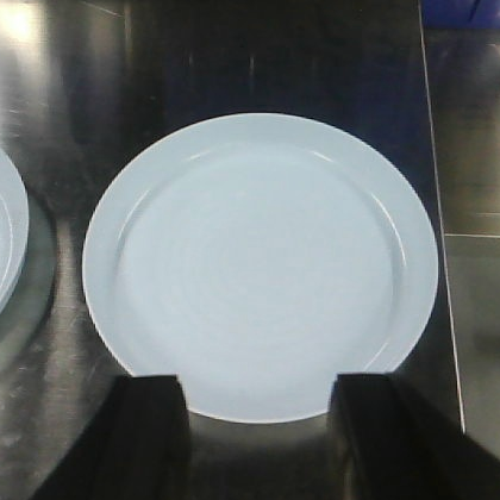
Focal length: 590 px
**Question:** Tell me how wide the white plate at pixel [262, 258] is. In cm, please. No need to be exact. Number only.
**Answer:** 18

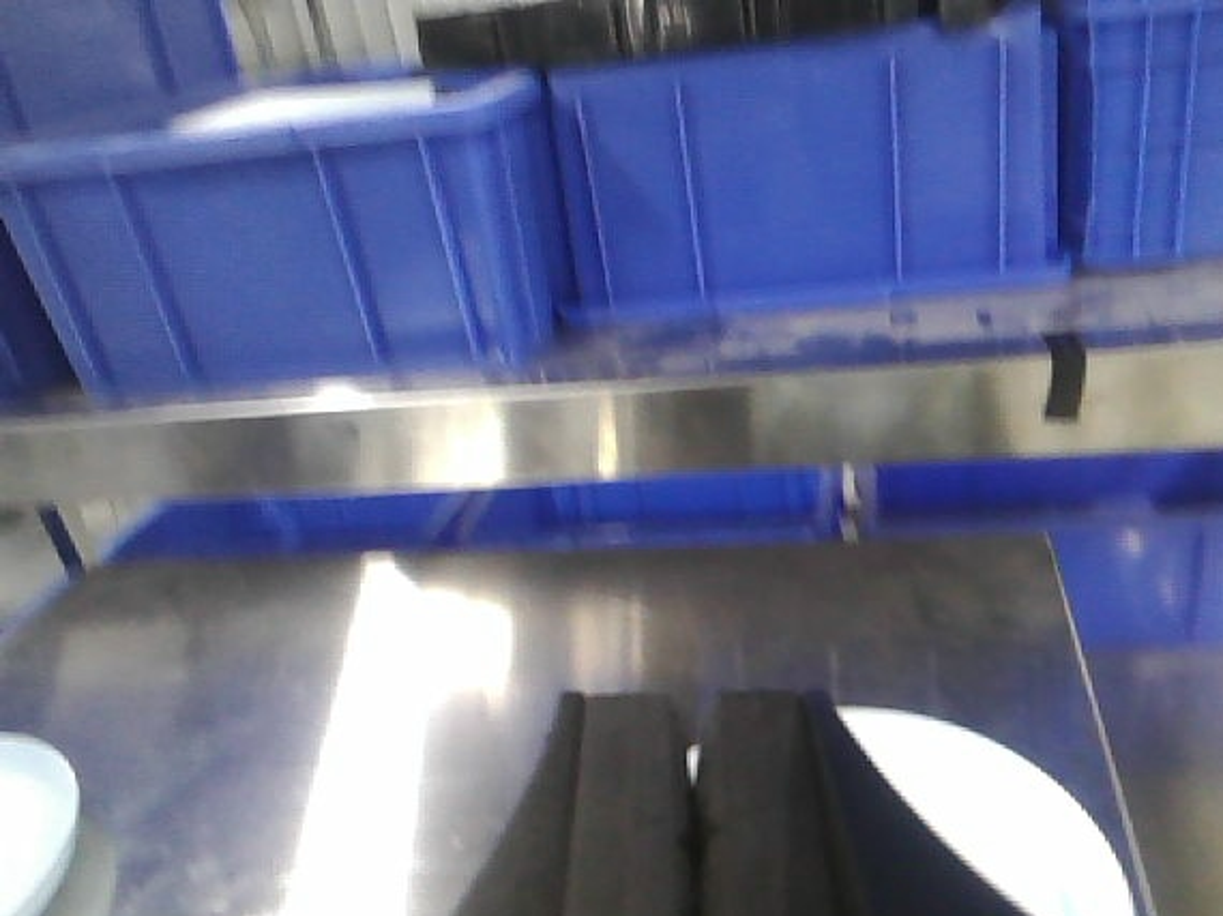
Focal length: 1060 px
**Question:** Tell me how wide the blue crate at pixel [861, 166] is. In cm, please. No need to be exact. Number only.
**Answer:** 16

